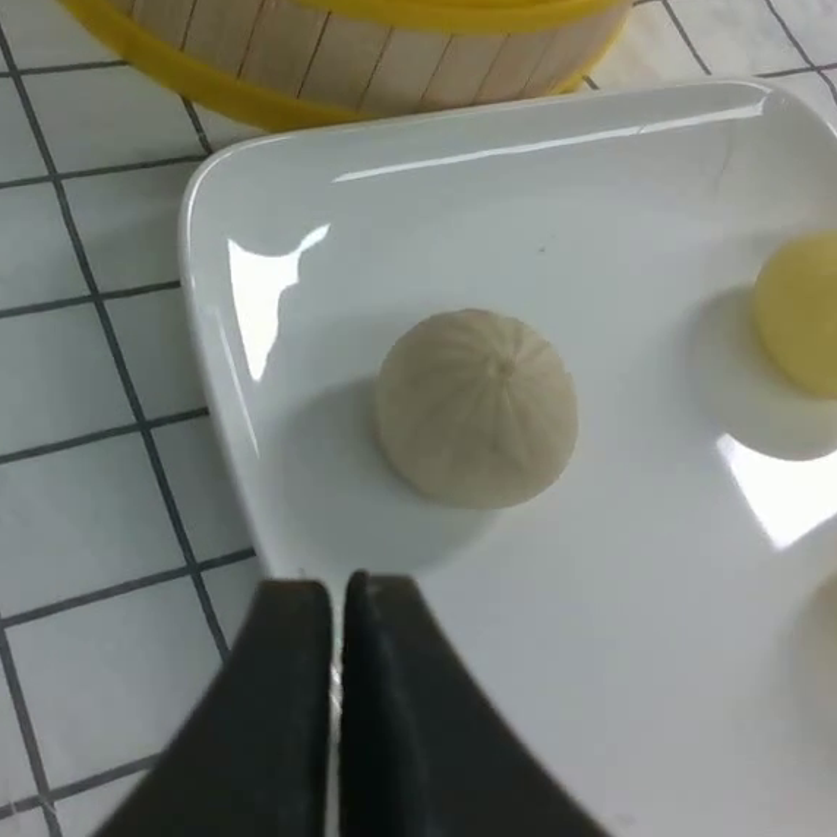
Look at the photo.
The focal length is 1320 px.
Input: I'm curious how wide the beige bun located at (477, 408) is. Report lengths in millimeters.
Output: Approx. 50 millimeters.
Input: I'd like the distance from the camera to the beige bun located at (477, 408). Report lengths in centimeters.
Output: Approx. 31.3 centimeters.
